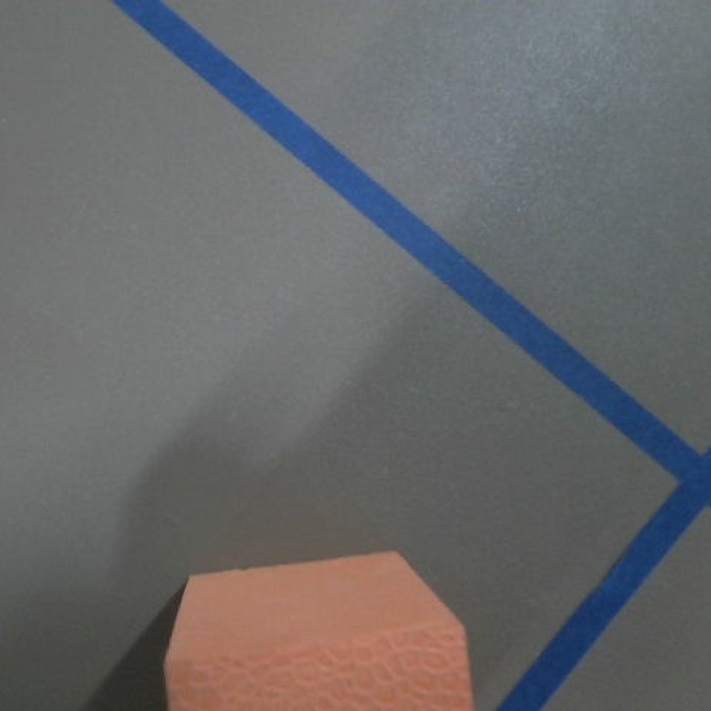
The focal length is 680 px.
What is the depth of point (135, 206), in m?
0.203
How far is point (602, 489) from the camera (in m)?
0.200
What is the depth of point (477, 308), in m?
0.202
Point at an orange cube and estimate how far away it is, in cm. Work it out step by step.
Pixel: (344, 633)
Edge pixels: (174, 631), (464, 631)
Size in pixels = 464 − 174 = 290 px
True size ≈ 6.3 cm
Distance = focal length × true size ÷ size in pixels = 680 × 6.3 ÷ 290 = 14.8 cm
